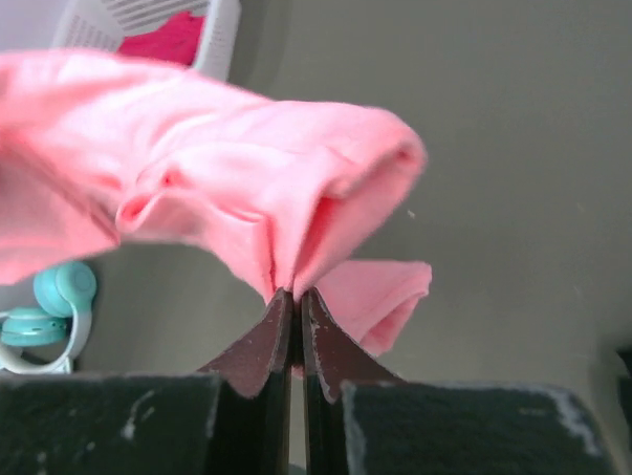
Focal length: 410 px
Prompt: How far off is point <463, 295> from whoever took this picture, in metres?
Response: approx. 0.431 metres

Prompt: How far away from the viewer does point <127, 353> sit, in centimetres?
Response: approx. 57.4 centimetres

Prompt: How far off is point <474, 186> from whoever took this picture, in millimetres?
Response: approx. 460 millimetres

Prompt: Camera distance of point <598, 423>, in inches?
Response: approx. 14.1 inches

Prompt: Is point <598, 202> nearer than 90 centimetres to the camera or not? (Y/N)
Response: Y

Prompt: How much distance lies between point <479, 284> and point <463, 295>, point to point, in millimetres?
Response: approx. 19 millimetres

